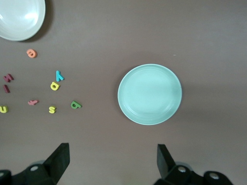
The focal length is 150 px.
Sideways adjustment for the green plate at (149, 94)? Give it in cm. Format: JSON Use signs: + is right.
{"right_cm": 9.5}

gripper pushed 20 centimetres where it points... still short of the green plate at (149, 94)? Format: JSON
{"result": true}

